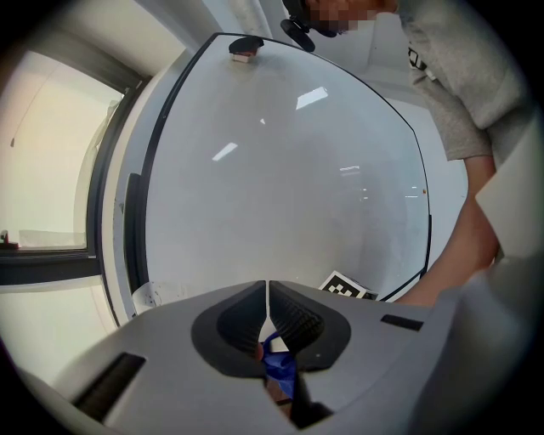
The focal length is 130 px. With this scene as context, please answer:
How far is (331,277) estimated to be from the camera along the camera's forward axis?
0.186 meters

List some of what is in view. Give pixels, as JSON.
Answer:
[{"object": "whiteboard", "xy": [280, 169]}, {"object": "eraser", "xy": [244, 48]}]
